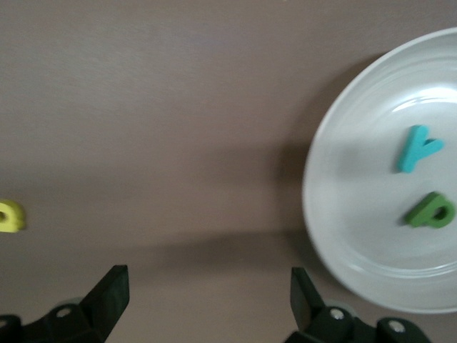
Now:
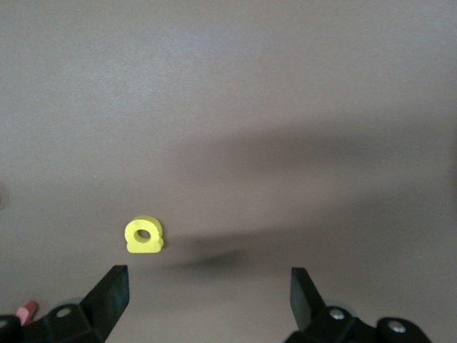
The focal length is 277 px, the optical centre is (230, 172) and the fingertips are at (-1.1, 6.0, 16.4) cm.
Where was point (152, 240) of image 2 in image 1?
[10, 221]
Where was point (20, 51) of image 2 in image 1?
out of view
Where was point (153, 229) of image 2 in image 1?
[12, 212]
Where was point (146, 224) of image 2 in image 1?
[4, 207]
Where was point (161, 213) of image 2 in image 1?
[20, 199]
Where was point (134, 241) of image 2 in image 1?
out of view
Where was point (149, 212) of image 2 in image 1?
[12, 197]
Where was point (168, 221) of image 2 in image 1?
[28, 206]
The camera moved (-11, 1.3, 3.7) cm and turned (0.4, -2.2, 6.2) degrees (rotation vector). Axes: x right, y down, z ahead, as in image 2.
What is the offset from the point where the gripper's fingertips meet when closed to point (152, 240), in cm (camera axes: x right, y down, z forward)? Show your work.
Match in image 1: (10, 221)
Lens distortion: small
Corrected for the turn = (10, 221) rotated by (-0.4, 2.2, -6.2) degrees = (33, 244)
Shift in x = 33 - 152 = -119 px
Pixels from centre = 33 - 230 = -197 px
Depth = (focal length × move right - pixels from centre × move ahead) / shift = (277 × (-11) - (-197) × 3.7) / (-119) = (-3047 - (-728.9)) / (-119) = -2318.1 / (-119) = 19.5 cm
Right of the camera = (x - centre x) × depth / focal length = (152 - 230) × 19.5 / 277 = -5.5 cm
Down from the camera = (y - centre y) × depth / focal length = (240 - 172) × 19.5 / 277 = 4.8 cm
Offset = (right, down, depth) - fingertips = (-5.5, 4.8, 19.5) - (-1.1, 6.0, 16.4) = (-4.4, -1.2, 3.1) cm
Between the fingers? no
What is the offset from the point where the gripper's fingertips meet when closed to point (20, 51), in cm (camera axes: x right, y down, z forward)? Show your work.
Match in image 1: out of view, so can't triangulate
Depth ≈ 17.6 cm
Right of the camera ≈ -13.5 cm
Down from the camera ≈ -7.8 cm
Offset = (right, down, depth) - fingertips = (-13.5, -7.8, 17.6) - (-1.1, 6.0, 16.4) = (-12.4, -13.8, 1.2) cm
Between the fingers? no
